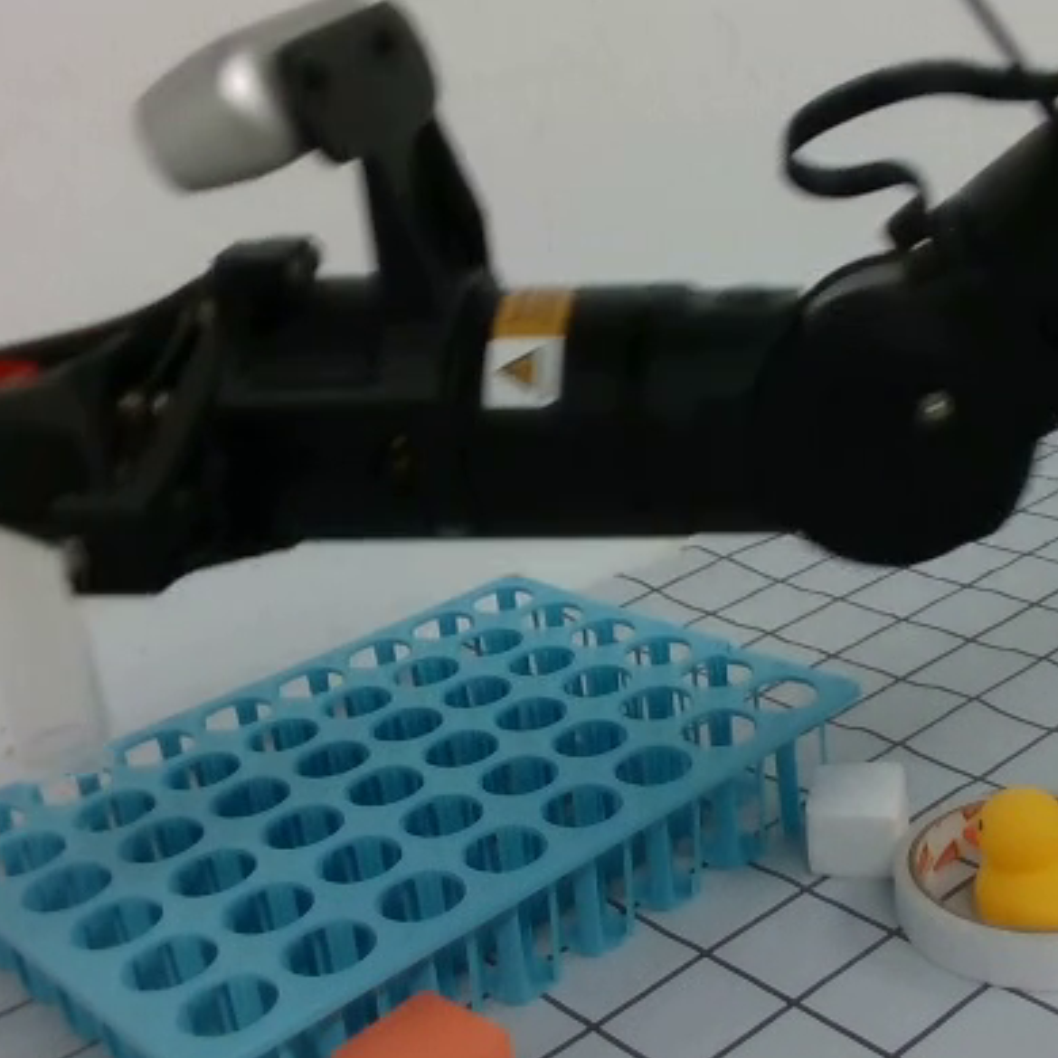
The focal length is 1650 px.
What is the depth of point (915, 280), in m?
0.37
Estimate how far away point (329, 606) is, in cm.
73.4
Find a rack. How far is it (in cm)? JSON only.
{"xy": [389, 826], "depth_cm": 53.4}
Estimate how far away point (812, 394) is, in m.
0.37
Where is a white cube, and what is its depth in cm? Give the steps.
Location: (853, 817)
Edge pixels: (858, 763), (858, 877)
Span in the image = 877 - 763 = 114 px
Actual span ≈ 4.0 cm
Depth = focal length * actual span / span in the image = 1650 * 4.0 / 114 = 57.9 cm
